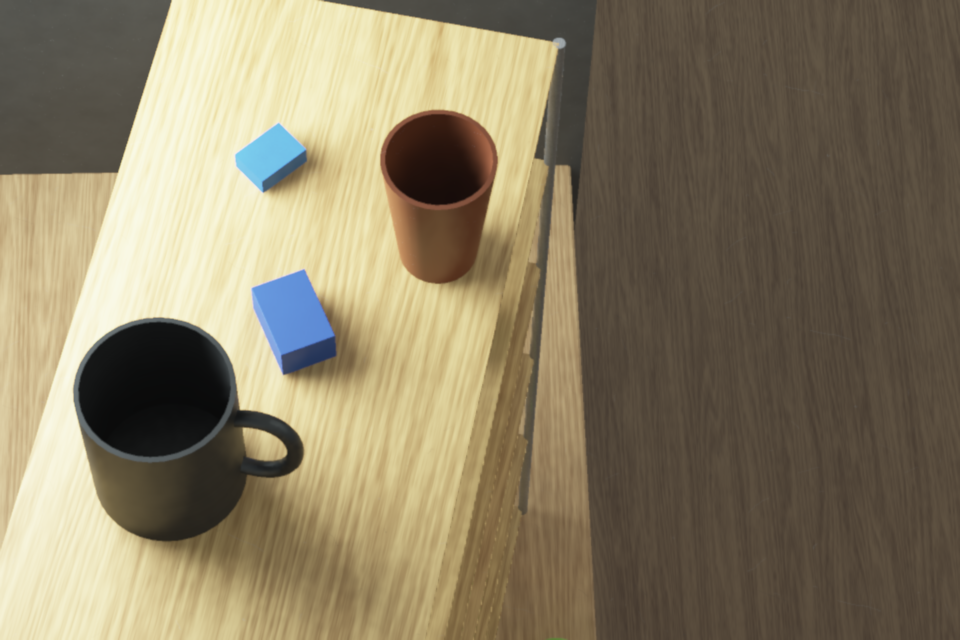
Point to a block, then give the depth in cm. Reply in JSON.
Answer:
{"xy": [293, 322], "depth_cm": 156.8}

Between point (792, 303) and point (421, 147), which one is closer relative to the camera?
point (421, 147)

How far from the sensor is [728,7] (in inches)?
146.88

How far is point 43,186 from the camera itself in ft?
8.104

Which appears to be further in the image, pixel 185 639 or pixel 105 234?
pixel 105 234

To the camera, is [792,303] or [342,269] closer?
[342,269]

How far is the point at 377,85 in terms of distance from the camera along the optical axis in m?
1.679

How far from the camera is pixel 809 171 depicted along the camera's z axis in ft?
11.826

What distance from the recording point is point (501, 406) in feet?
6.198

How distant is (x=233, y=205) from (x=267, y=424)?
0.706 feet

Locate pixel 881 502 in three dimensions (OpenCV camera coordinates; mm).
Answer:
(505, 230, 3372)

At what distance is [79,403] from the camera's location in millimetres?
1458

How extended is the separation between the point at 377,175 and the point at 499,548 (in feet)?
1.875

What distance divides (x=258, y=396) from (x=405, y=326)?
0.322 ft

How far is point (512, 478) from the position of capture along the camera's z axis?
2174mm

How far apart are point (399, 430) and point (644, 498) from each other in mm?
1829

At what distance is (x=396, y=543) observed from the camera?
153.0 cm

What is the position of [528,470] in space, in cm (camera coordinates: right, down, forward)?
(4.1, 12.6, 224.3)
